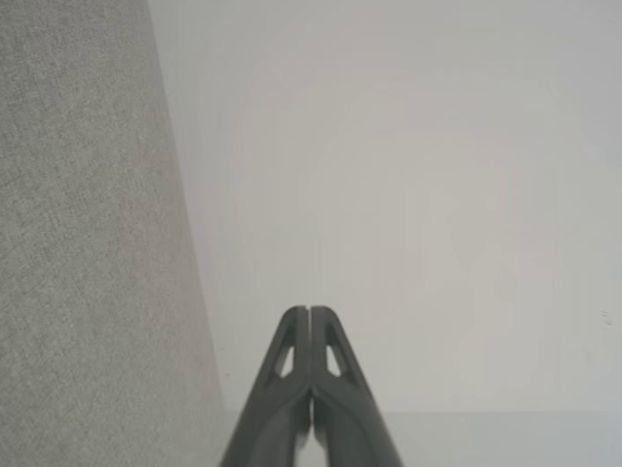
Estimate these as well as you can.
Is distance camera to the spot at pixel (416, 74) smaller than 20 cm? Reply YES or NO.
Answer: NO
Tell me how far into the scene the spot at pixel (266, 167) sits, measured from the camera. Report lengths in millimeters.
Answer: about 556 mm
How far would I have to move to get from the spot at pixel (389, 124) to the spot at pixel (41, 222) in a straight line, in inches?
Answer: about 16 in
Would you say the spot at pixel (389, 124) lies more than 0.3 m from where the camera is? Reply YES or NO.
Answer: YES
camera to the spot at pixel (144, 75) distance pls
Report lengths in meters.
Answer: about 0.34 m
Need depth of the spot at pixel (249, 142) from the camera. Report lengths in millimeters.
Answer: about 545 mm
